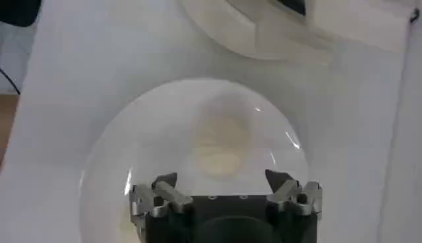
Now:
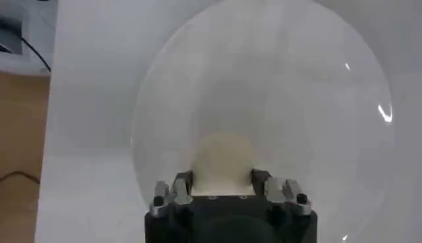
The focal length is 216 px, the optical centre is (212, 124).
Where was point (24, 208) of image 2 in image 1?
out of view
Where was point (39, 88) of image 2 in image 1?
[6, 105]
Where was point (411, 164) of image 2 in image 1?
[328, 215]
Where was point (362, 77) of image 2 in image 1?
[285, 145]
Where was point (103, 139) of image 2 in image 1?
[54, 190]
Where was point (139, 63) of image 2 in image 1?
[94, 125]
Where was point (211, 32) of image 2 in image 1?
[157, 105]
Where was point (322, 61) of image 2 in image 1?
[252, 129]
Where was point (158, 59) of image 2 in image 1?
[109, 126]
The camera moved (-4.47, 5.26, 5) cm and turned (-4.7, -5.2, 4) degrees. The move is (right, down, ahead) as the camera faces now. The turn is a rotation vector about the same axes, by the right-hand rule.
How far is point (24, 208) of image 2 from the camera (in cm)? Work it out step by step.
Match in image 1: out of view, so can't triangulate
Depth by eye ~ 87.5 cm
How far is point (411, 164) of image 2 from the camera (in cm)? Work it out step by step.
Match in image 1: (328, 215)
Lens distortion: small
With the camera's turn undone = (328, 215) rotated by (4.7, 5.2, -4) degrees = (356, 190)
Shift in x = 356 - 411 = -55 px
Pixels from centre = 356 - 212 = 144 px
Depth = (focal length * move right - pixels from centre * move ahead) / shift = (216 * (-4.47) - 144 * 5) / (-55) = (-965.52 - 720) / (-55) = -1685.52 / (-55) = 30.6 cm
